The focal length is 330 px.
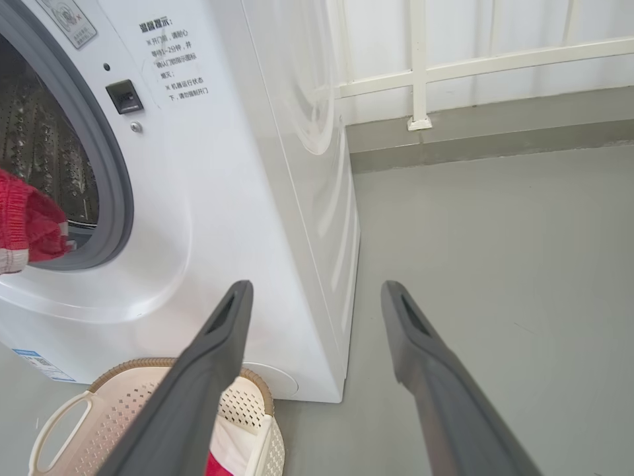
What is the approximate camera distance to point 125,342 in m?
0.45

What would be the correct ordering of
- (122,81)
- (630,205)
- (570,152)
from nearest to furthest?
(122,81), (630,205), (570,152)

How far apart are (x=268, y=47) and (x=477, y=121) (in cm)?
92.2

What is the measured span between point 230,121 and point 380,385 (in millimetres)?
447

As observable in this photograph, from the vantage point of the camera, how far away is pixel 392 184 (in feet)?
3.07

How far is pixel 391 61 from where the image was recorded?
38.42 inches

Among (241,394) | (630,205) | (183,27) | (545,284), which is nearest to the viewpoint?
(183,27)

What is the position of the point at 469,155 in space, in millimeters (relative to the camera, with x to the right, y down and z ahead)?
(439, -239, 942)

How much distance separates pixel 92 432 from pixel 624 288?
0.86 metres

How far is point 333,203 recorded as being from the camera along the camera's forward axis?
47.9cm

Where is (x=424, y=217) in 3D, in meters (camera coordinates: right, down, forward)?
(0.262, -0.050, 0.795)

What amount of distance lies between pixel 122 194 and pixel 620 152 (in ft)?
3.66

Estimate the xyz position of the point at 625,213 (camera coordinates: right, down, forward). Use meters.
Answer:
(0.638, -0.051, 0.664)

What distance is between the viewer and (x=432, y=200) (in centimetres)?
83.7

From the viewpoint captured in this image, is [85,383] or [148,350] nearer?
[148,350]

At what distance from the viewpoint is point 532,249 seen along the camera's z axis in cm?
64.6

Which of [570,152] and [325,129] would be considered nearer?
[325,129]

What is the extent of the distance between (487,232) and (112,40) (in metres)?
0.73

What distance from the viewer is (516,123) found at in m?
0.93

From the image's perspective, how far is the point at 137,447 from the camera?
5.3cm

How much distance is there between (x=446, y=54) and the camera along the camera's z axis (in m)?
0.96

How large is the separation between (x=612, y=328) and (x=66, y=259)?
0.78 meters

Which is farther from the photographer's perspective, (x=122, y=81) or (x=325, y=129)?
(x=325, y=129)
